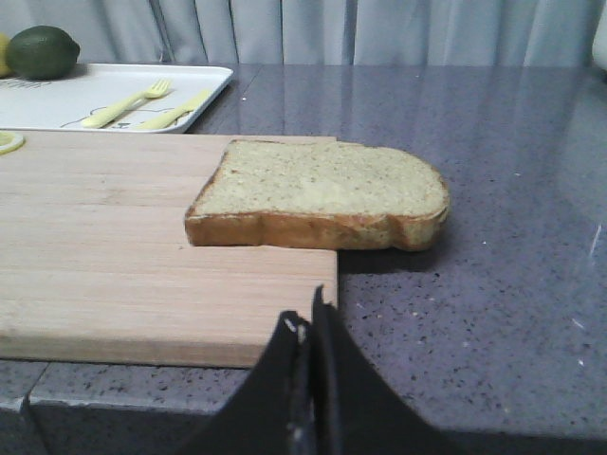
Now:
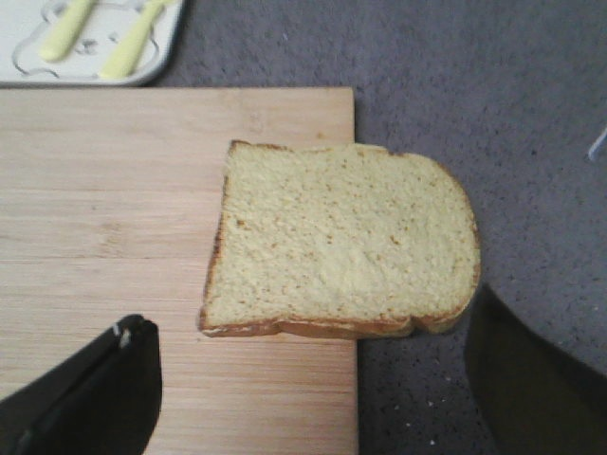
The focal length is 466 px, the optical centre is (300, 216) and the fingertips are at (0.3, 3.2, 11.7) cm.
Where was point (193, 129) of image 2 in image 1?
[200, 150]
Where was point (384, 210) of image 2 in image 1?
[361, 169]
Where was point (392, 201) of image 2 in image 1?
[368, 166]
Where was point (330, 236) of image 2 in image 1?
[313, 178]
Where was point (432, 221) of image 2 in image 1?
[403, 175]
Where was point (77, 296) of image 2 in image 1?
[71, 222]
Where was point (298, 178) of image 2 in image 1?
[287, 154]
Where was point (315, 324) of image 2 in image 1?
[297, 216]
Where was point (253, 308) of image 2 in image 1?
[239, 207]
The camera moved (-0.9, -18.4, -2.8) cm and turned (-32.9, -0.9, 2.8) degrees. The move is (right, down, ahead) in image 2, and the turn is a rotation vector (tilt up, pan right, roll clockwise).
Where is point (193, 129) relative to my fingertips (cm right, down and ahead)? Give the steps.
Same point in image 1: (200, 150)
Lens distortion: small
With the camera's turn undone = (200, 150) rotated by (32.9, 0.9, -2.8) degrees = (166, -180)
Shift in y = -180 − 129 = -309 px
Pixels from centre = -180 − 216 = -396 px
Depth = (focal length × move down − pixels from centre × move ahead) ÷ shift = (466 × (-18.4) − (-396) × (-2.8)) ÷ (-309) = (-8574.4 − 1108.8) ÷ (-309) = -9683.2 ÷ (-309) = 31.3 cm
Right of the camera = (x − centre x) × depth ÷ focal length = (193 − 300) × 31.3 ÷ 466 = -7.2 cm
Down from the camera = (y − centre y) × depth ÷ focal length = (129 − 216) × 31.3 ÷ 466 = -5.8 cm
From the fingertips = (right, down, depth) − fingertips = (-7.2, -5.8, 31.3) − (0.3, 3.2, 11.7) = (-7.5, -9.0, 19.6) cm
Would closing now pinch that exact spot? no
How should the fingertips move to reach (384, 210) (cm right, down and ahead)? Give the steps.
Same point in image 1: (361, 169)
Lens distortion: small
With the camera's turn undone = (361, 169) rotated by (32.9, 0.9, -2.8) degrees = (376, -162)
Shift in y = -162 − 210 = -372 px
Pixels from centre = -162 − 216 = -378 px
Depth = (focal length × move down − pixels from centre × move ahead) ÷ shift = (466 × (-18.4) − (-378) × (-2.8)) ÷ (-372) = (-8574.4 − 1058.4) ÷ (-372) = -9632.8 ÷ (-372) = 25.9 cm
Right of the camera = (x − centre x) × depth ÷ focal length = (384 − 300) × 25.9 ÷ 466 = 4.7 cm
Down from the camera = (y − centre y) × depth ÷ focal length = (210 − 216) × 25.9 ÷ 466 = -0.3 cm
From the fingertips = (right, down, depth) − fingertips = (4.7, -0.3, 25.9) − (0.3, 3.2, 11.7) = (4.4, -3.5, 14.2) cm
Would closing now pinch that exact spot? no
